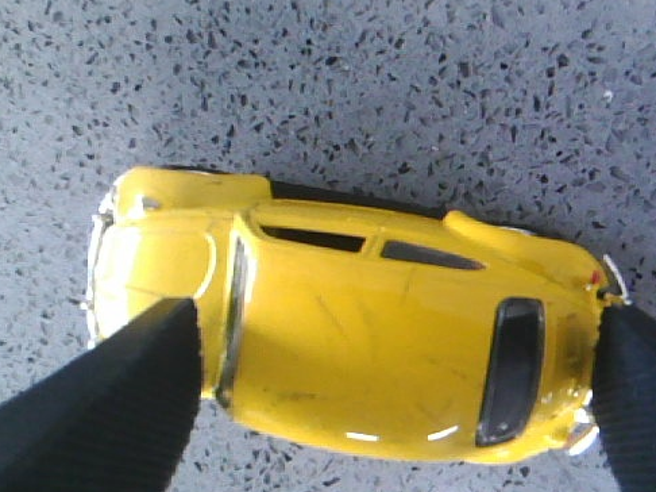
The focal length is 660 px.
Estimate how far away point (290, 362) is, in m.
0.110
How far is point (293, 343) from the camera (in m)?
0.110
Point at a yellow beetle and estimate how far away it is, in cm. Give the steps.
Position in the image: (381, 333)
Endpoints: (88, 276), (592, 365)
Size in the image = sqrt((592 - 88)**2 + (365 - 276)**2) = 512 px
True size ~ 9.3 cm
Depth = focal length * true size / size in the image = 660 * 9.3 / 512 = 12.0 cm
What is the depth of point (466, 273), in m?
0.113
